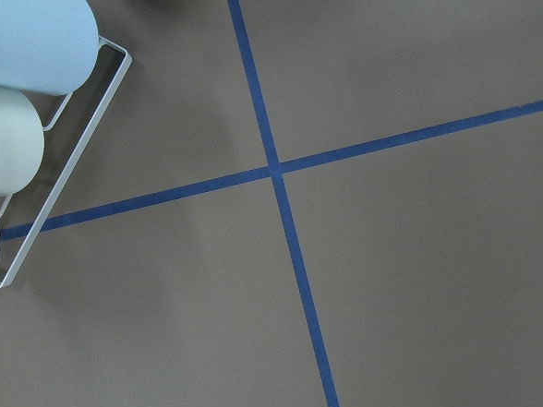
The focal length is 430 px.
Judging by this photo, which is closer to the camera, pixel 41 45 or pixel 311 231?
pixel 41 45

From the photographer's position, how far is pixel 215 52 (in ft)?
1.260

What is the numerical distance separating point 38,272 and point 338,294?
261 mm

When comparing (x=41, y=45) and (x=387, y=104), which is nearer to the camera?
(x=41, y=45)

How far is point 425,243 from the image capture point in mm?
387

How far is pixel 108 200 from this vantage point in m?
0.377

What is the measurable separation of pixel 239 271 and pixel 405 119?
20.4 cm

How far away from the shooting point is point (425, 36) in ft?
1.287

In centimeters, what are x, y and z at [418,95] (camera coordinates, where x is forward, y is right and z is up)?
(39.1, 13.5, 9.9)

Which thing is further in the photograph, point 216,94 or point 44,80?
point 216,94

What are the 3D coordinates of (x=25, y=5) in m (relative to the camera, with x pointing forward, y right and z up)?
(0.248, -0.142, 0.114)

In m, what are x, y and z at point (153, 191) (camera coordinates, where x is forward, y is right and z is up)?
(0.378, -0.103, 0.011)

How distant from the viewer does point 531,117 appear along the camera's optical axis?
0.394 metres

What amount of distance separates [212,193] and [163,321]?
12.0 cm

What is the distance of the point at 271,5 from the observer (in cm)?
38.7

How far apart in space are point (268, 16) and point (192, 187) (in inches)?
6.66

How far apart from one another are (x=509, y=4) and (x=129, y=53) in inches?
13.87

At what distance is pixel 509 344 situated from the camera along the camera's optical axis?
38.7cm

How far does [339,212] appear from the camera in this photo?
38.5cm

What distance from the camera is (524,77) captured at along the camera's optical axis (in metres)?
0.395

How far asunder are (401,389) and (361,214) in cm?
16.0
